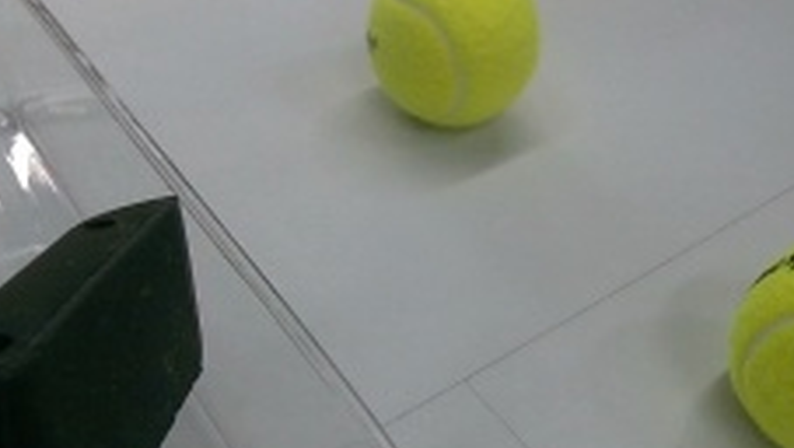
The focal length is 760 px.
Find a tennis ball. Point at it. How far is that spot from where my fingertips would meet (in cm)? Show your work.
Where the fingertips would meet: pixel (494, 271), depth ≈ 10.8 cm
Tennis ball: pixel (452, 19), depth ≈ 26.3 cm
Forward = object depth − fingertip depth = 26.3 − 10.8 = 15.5 cm
Right of the fingertips ≈ -0.8 cm
Down from the fingertips ≈ -9.4 cm
Total distance = √(forward² + right² + down²) = √(15.5² + (-0.8)² + (-9.4)²) = 18.1 cm
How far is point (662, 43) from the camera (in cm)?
38.5
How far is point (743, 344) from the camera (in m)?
0.21
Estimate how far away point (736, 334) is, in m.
0.21
